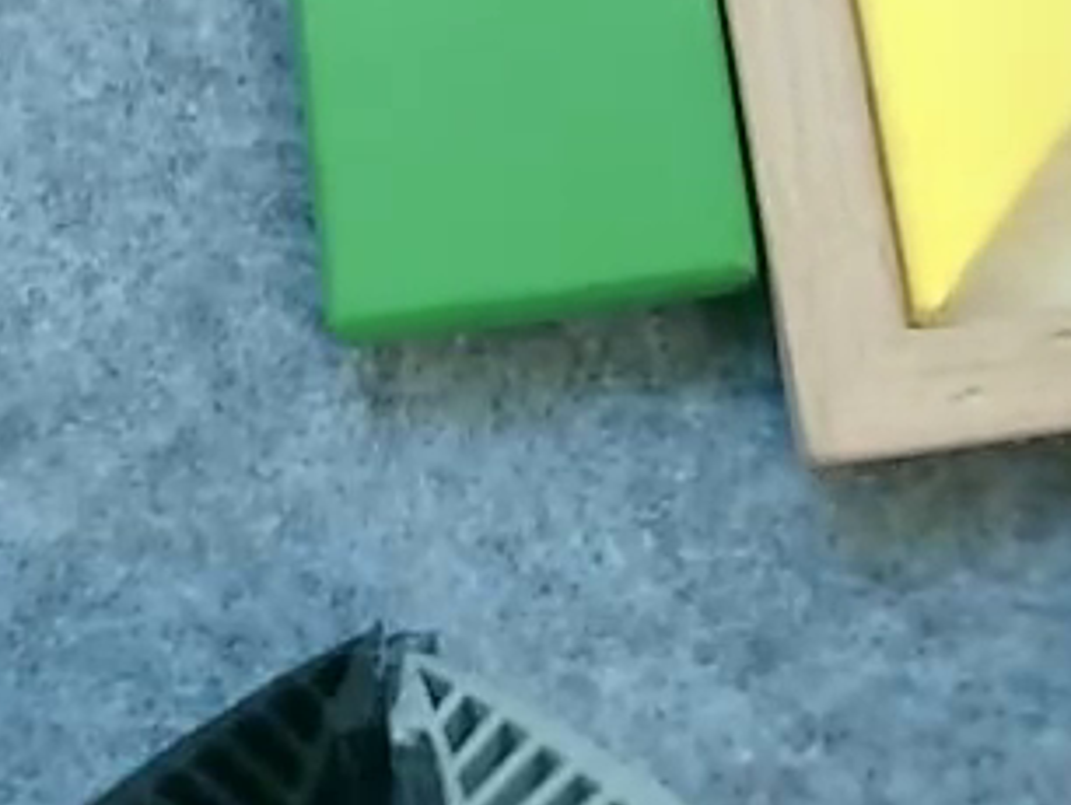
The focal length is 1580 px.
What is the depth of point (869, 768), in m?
0.125
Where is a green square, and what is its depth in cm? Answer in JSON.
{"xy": [519, 96], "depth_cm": 12.4}
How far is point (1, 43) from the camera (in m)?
0.140
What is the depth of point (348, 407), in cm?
13.3
